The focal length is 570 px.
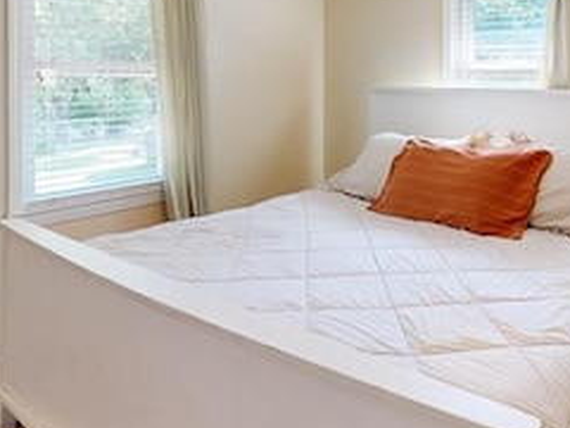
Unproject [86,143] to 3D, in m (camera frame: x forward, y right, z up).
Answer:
(3.09, -0.92, 0.37)

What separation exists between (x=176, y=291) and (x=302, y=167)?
8.66 feet

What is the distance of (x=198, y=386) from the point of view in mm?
1343

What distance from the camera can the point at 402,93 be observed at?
10.8 feet

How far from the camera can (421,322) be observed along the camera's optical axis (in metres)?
1.37

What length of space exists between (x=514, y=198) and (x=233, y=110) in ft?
6.49

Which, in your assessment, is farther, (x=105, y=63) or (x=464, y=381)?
(x=105, y=63)

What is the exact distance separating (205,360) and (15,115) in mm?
1952

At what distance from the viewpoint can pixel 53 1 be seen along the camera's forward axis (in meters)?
2.86

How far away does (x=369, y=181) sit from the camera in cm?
275

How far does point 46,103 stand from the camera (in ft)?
9.64

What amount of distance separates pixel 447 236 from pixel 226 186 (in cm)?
183

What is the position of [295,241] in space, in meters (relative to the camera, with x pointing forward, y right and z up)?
(2.13, 0.06, -0.09)

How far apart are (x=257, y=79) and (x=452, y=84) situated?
1.23 metres

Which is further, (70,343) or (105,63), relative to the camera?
(105,63)

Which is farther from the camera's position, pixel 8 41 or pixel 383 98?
pixel 383 98

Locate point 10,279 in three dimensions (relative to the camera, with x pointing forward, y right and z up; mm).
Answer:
(2125, -831, -185)

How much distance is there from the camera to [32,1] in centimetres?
280

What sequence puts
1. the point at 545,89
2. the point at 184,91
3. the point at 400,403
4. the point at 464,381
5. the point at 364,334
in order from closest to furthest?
1. the point at 400,403
2. the point at 464,381
3. the point at 364,334
4. the point at 545,89
5. the point at 184,91

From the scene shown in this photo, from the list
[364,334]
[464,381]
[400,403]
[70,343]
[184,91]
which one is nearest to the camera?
[400,403]

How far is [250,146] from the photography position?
12.1ft

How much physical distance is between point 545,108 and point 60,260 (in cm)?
216

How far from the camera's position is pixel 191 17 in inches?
124
